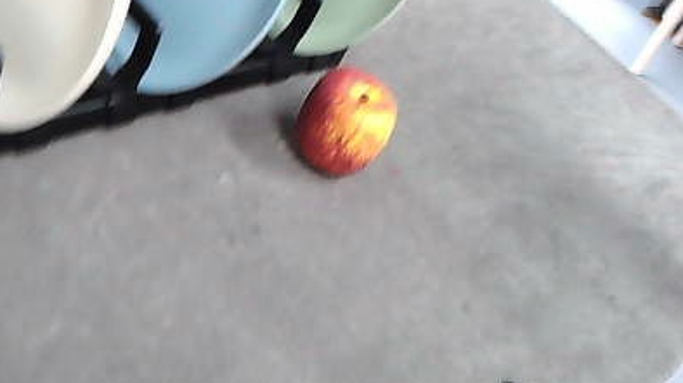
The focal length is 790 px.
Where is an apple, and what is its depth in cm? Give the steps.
Pixel: (349, 113)
Edges: (315, 168), (376, 77)
Size in pixels = √((376 - 315)² + (168 - 77)²) = 110 px
Real size ≈ 8.1 cm
Depth = focal length × real size / size in pixels = 790 × 8.1 / 110 = 58.2 cm
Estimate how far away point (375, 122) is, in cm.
57.6
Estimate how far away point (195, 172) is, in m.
0.564
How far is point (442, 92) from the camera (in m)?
0.756
